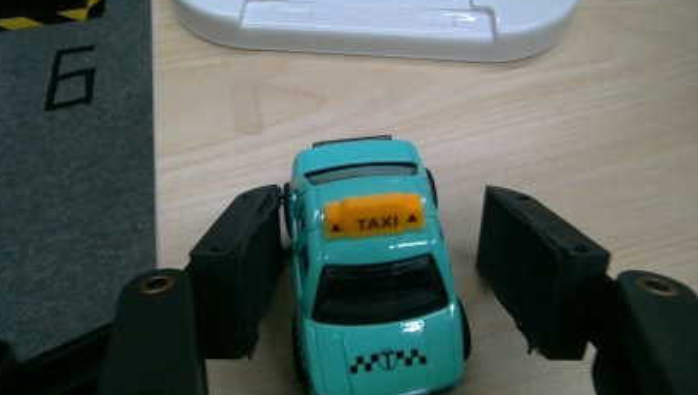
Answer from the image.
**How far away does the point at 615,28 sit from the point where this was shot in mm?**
150 mm.

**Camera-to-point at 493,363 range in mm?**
96 mm.

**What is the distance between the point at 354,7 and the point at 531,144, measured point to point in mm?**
82 mm.

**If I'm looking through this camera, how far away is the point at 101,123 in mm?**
875 mm.

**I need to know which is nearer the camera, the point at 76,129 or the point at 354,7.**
The point at 354,7.

